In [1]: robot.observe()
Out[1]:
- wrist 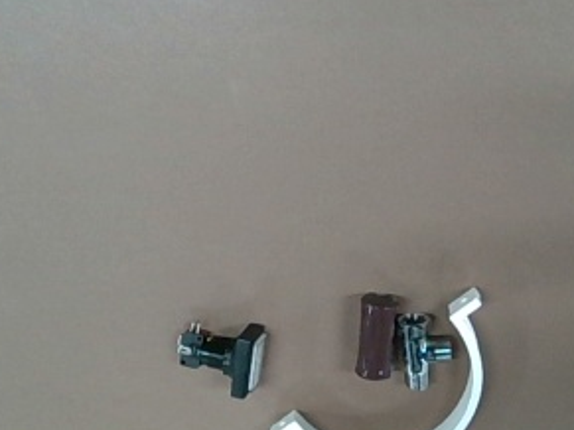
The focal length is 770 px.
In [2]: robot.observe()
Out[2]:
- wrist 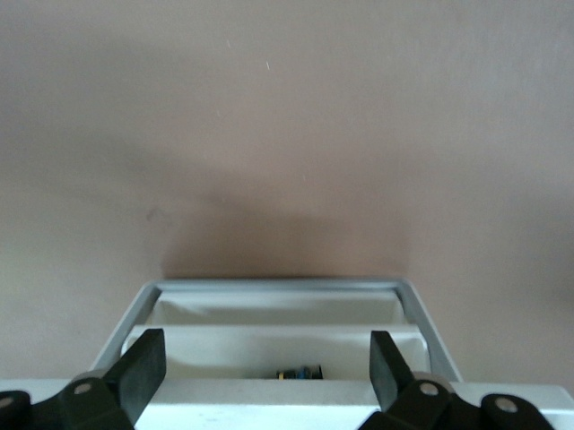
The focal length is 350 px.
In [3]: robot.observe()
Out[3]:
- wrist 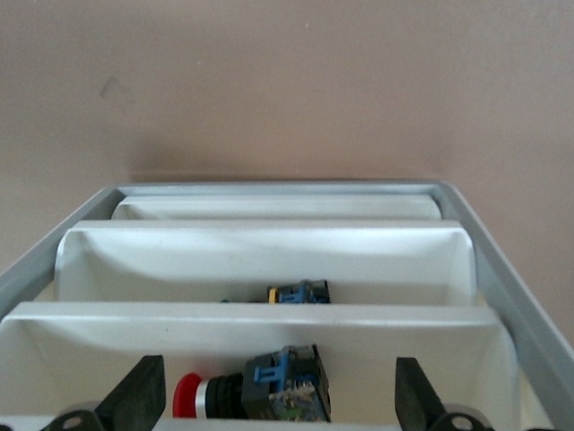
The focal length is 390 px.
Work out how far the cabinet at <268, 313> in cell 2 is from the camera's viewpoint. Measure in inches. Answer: approximately 14.1 in
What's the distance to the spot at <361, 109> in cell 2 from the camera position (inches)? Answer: approximately 11.8 in
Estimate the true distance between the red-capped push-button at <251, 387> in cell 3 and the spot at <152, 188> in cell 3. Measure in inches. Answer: approximately 7.7 in
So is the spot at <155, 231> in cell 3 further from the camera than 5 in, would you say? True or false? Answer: true
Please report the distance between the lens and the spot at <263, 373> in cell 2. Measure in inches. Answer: approximately 12.5 in
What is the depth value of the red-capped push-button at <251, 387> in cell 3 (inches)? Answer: approximately 7.7 in
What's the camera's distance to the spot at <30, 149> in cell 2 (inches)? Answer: approximately 12.8 in
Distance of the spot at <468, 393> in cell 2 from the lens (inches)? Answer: approximately 6.8 in
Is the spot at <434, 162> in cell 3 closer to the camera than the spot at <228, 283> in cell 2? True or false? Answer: true
